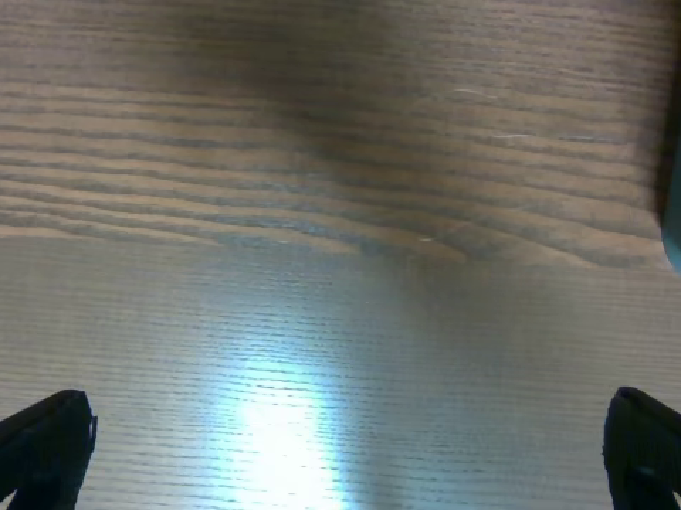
What's the camera depth reading for the spot at pixel (x=64, y=397)?
a) 1.5 inches
b) 3.3 inches
=> b
what is distance of the spot at pixel (x=41, y=98) to the camera
a) 15.9 inches
b) 27.2 inches
c) 5.4 inches
d) 9.3 inches
=> d
In this picture, how far from the camera is the spot at pixel (x=124, y=233)?
a) 3.5 inches
b) 9.7 inches
c) 5.8 inches
d) 16.0 inches
=> b
Please report the distance between the lens and the spot at pixel (x=189, y=411).
a) 17.7 inches
b) 3.4 inches
c) 10.2 inches
d) 5.8 inches
=> c
what depth is the spot at pixel (x=85, y=50) at
a) 76.5 inches
b) 37.9 inches
c) 9.3 inches
d) 18.7 inches
=> c
how far between the spot at pixel (x=527, y=383) and the spot at pixel (x=189, y=411)
a) 12.4 inches
b) 31.3 inches
c) 7.8 inches
d) 19.7 inches
=> c
